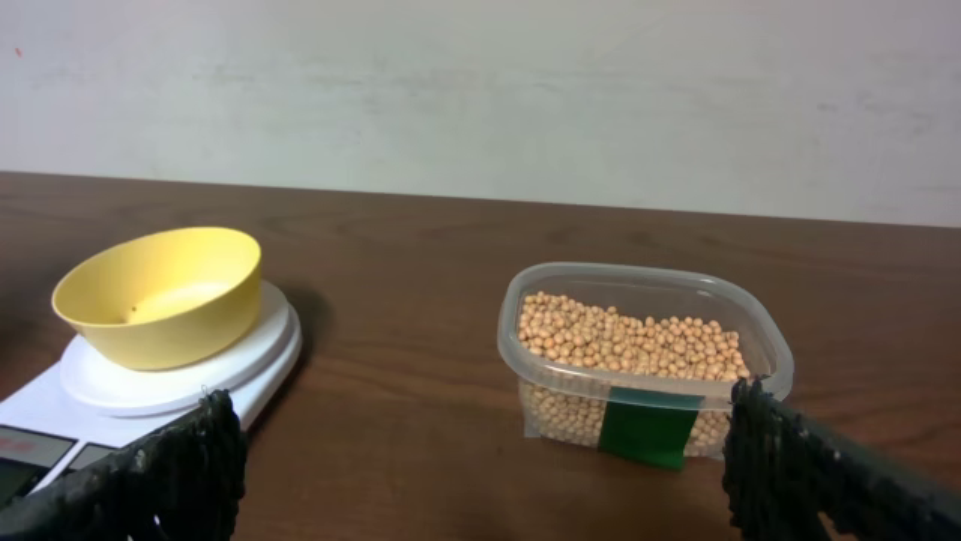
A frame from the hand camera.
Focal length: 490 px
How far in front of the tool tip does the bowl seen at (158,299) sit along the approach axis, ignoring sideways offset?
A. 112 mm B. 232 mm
B. 232 mm
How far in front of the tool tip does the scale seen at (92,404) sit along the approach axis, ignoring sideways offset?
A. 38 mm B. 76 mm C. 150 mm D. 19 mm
C. 150 mm
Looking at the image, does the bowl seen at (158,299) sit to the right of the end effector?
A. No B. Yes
A. No
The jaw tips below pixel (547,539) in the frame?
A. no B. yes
A. no
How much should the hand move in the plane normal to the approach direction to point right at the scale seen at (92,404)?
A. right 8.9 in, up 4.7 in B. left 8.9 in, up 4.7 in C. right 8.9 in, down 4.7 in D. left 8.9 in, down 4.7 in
D. left 8.9 in, down 4.7 in
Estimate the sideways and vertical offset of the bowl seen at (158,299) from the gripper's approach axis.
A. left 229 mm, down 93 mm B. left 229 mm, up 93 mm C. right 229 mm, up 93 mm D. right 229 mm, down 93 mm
A. left 229 mm, down 93 mm
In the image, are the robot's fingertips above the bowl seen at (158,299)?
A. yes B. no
B. no
